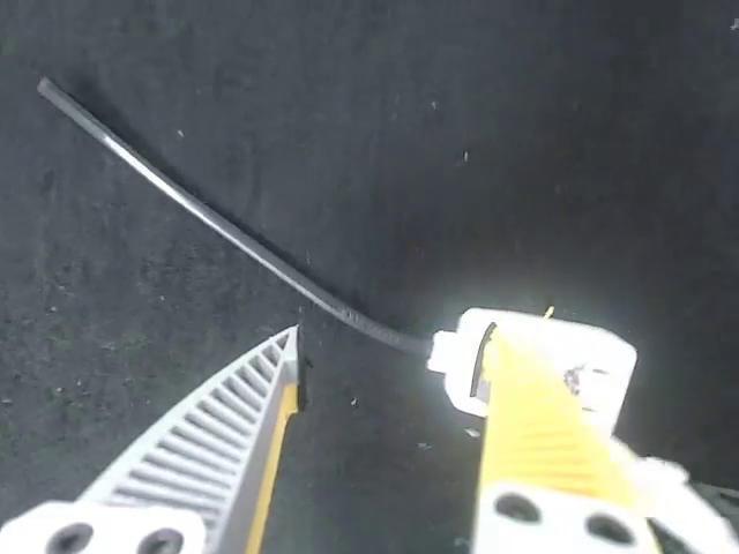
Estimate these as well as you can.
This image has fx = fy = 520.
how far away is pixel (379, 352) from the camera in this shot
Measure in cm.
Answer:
Estimated at 17 centimetres.
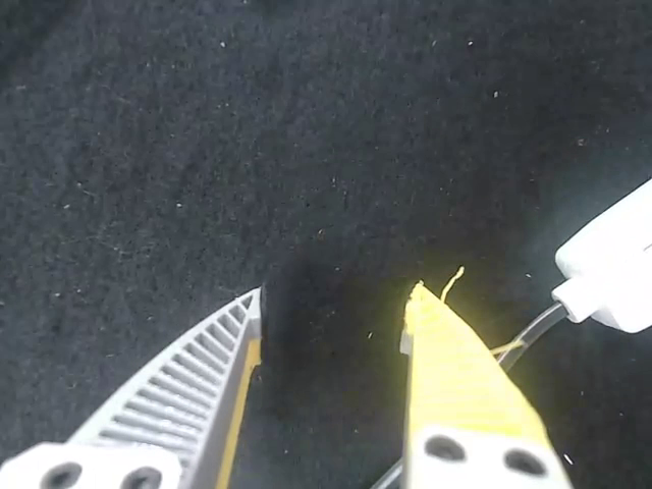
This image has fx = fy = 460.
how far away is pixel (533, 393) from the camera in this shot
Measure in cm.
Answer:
Estimated at 14 centimetres.
